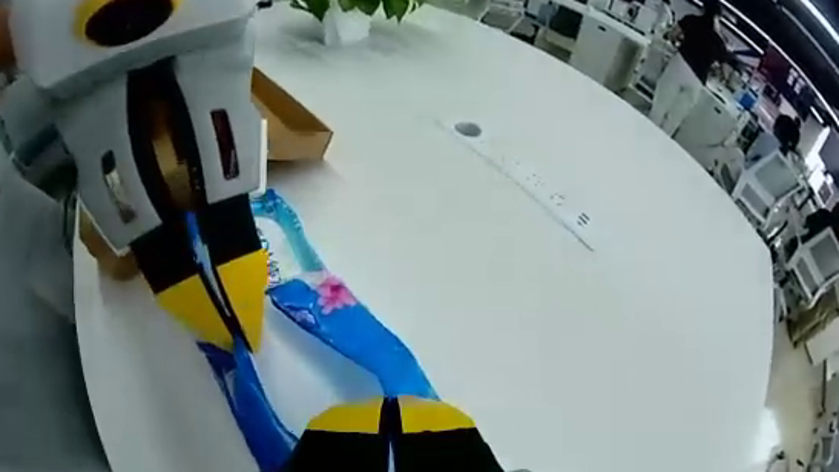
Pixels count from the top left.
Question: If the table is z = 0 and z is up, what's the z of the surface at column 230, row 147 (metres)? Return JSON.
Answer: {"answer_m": 0.196}

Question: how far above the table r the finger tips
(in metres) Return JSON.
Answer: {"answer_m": 0.129}

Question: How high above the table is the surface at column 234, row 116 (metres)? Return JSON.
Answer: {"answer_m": 0.206}

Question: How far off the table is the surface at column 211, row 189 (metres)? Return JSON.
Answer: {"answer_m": 0.189}

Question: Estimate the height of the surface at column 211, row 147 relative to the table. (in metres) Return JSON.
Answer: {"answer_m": 0.200}

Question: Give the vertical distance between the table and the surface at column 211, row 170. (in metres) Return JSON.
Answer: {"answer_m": 0.194}

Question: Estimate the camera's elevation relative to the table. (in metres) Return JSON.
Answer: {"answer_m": 0.265}

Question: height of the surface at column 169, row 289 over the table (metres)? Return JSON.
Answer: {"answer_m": 0.169}

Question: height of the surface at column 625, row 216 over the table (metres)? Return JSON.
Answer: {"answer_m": 0.000}

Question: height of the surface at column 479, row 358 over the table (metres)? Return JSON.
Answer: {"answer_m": 0.000}

